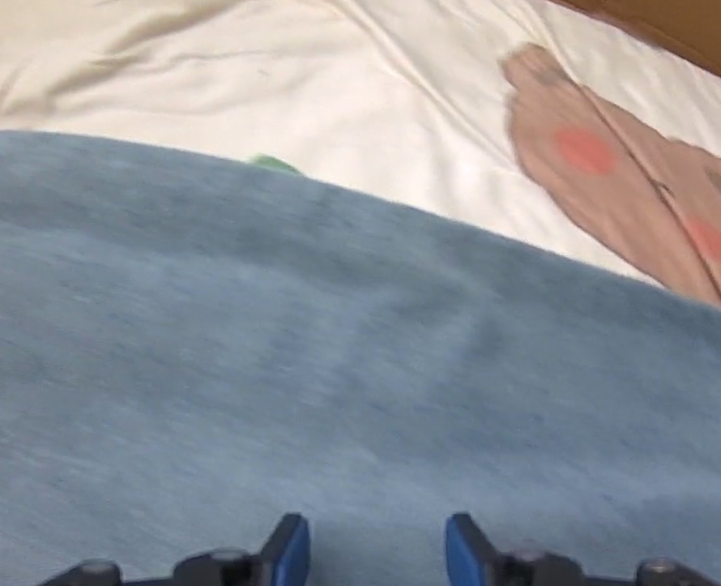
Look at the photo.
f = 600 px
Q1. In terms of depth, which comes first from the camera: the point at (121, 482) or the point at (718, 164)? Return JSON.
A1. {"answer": "point at (121, 482)"}

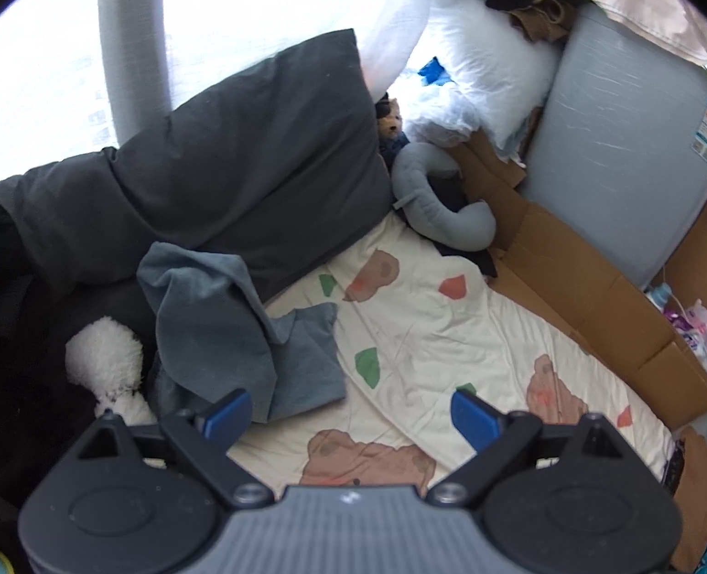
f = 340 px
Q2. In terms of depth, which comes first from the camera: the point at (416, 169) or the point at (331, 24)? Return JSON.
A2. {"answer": "point at (331, 24)"}

